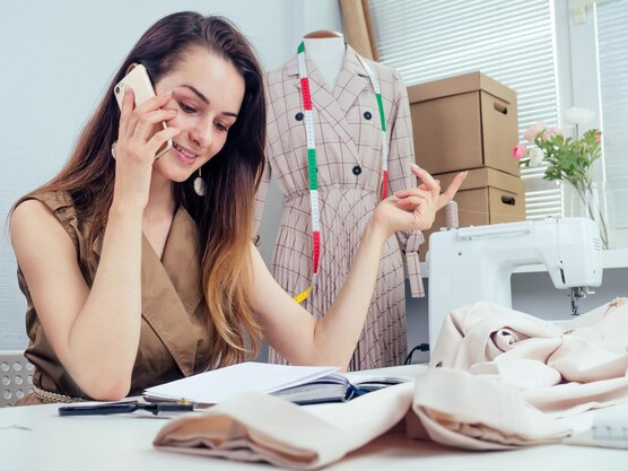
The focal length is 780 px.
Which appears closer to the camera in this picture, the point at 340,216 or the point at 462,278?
the point at 462,278

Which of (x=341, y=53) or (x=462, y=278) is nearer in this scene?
(x=462, y=278)

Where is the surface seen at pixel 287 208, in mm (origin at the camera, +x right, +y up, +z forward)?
(-91, 93, 2673)

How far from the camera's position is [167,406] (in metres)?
0.89

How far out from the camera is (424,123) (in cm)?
293

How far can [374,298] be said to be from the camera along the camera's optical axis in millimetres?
2601

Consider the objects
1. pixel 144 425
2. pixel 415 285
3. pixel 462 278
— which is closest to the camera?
pixel 144 425

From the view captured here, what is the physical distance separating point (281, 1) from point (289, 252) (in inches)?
52.2

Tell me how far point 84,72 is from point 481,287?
1.45 meters

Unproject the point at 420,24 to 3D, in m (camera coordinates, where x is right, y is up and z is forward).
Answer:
(0.47, 0.93, 3.43)

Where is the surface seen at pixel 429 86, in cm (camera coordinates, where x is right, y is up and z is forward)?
(43, 56, 290)

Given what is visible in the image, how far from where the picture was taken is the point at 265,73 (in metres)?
2.73

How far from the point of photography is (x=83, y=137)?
5.06 feet

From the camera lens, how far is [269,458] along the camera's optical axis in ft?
1.78

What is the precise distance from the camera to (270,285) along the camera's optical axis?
1.70 m

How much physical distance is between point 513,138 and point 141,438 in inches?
97.5

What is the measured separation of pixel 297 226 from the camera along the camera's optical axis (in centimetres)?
262

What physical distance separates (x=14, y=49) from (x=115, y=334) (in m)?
1.32

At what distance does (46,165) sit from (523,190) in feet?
5.66

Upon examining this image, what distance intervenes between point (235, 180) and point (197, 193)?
9cm

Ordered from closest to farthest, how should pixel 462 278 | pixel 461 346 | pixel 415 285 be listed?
pixel 461 346, pixel 462 278, pixel 415 285

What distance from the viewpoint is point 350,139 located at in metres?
2.62

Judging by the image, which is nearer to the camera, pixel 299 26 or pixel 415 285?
pixel 415 285
